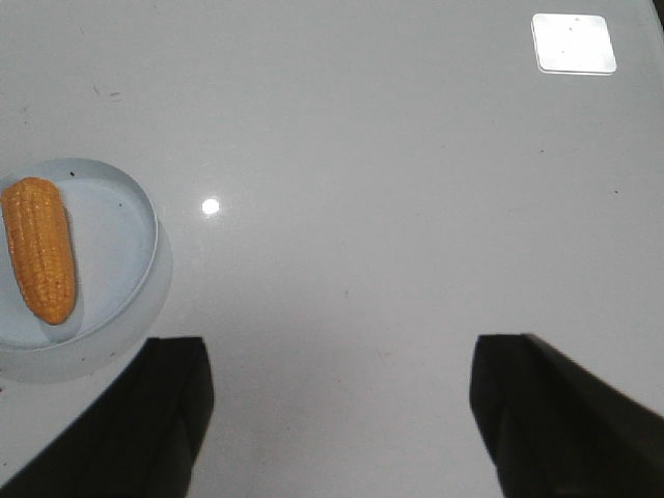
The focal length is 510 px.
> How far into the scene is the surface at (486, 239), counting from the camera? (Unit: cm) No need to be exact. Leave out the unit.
47
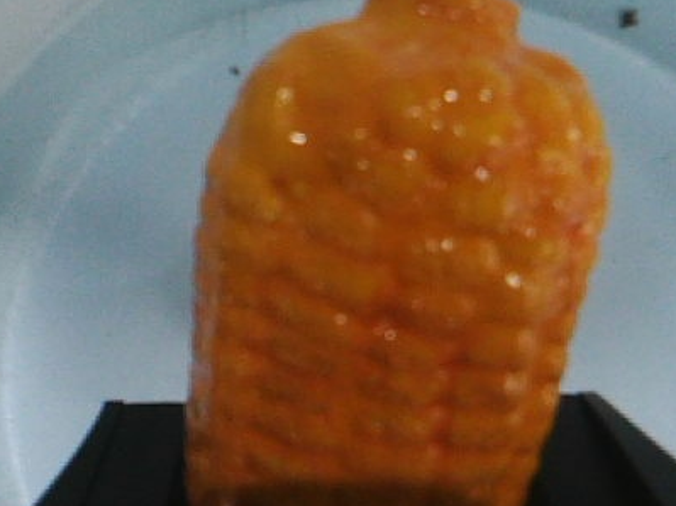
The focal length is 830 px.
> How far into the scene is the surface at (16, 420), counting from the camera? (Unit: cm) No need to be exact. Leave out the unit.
16
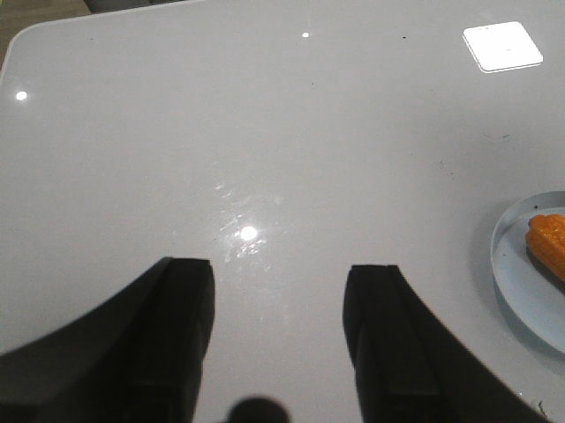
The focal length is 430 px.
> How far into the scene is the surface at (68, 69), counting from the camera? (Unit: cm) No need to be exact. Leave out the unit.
68
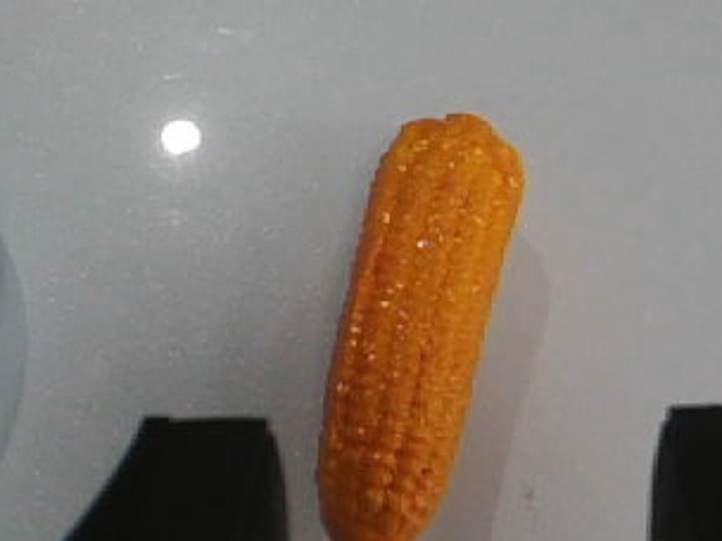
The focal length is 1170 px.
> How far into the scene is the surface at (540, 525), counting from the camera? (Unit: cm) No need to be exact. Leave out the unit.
34
